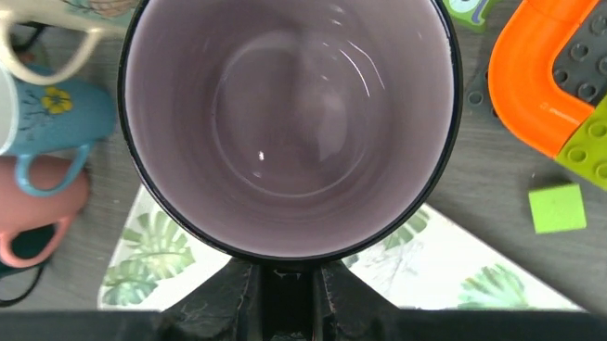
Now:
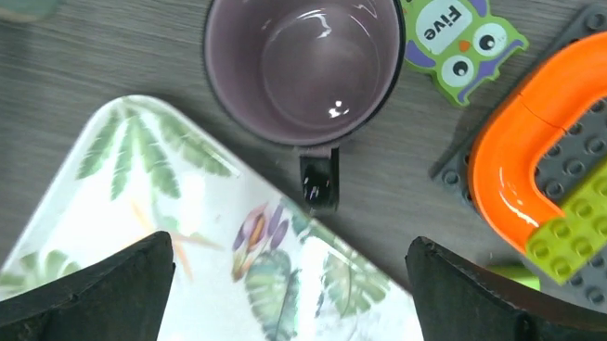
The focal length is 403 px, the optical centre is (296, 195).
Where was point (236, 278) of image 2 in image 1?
hidden
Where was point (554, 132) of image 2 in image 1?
[569, 28]
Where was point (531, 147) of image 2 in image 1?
[547, 49]
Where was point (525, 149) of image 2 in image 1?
[541, 52]
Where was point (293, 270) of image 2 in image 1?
hidden
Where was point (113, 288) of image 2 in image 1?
on the gripper
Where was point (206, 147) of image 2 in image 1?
hidden
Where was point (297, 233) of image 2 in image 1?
hidden
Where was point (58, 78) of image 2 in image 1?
hidden
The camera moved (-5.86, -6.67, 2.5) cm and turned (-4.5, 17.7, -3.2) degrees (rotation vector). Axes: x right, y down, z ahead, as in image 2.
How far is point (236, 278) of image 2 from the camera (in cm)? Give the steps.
Same point in image 1: hidden, so can't triangulate
Depth by eye ≈ 28.2 cm
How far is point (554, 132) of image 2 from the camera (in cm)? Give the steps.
Same point in image 1: (569, 28)
Lens distortion: small
Corrected for the turn = (569, 28) rotated by (4.5, -17.7, 3.2) degrees = (428, 27)
Shift in x = 428 − 554 = -126 px
Pixels from centre = 428 − 296 = 132 px
Depth = (focal length × move right − pixels from centre × move ahead) ÷ shift = (403 × (-5.86) − 132 × 2.5) ÷ (-126) = (-2361.58 − 330) ÷ (-126) = -2691.58 ÷ (-126) = 21.4 cm
